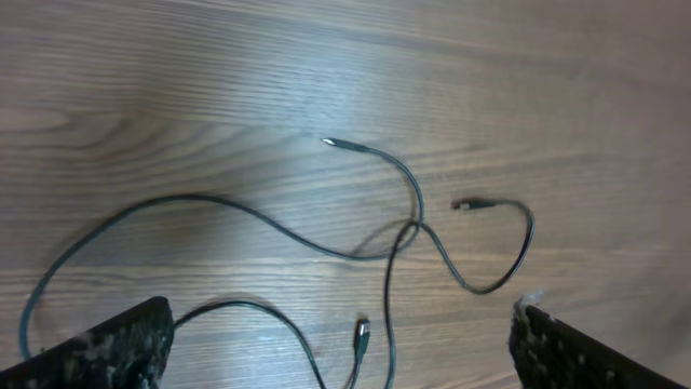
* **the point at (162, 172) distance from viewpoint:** 29 centimetres
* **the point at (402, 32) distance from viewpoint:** 32 centimetres
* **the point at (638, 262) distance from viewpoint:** 48 centimetres
